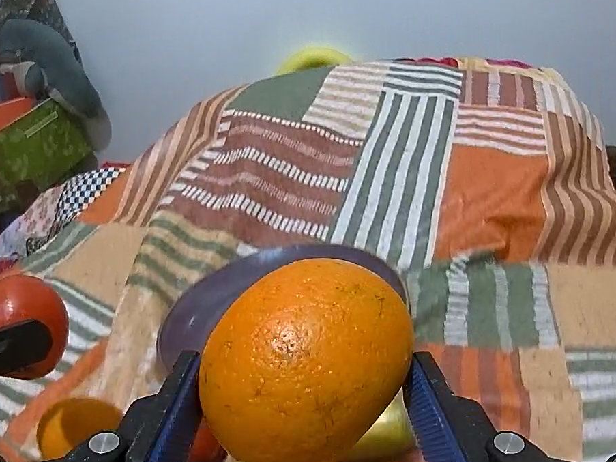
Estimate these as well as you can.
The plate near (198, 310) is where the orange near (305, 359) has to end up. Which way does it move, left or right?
left
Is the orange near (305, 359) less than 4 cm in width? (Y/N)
N
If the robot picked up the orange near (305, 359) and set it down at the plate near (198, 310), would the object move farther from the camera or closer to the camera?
farther
